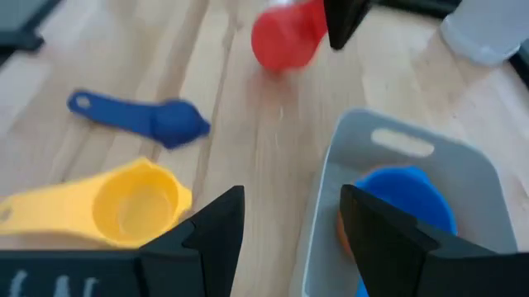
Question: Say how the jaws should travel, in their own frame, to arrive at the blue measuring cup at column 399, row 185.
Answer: 10.3 centimetres right; 5.2 centimetres down; 10.6 centimetres forward

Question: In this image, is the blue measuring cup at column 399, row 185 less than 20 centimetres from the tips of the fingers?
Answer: yes

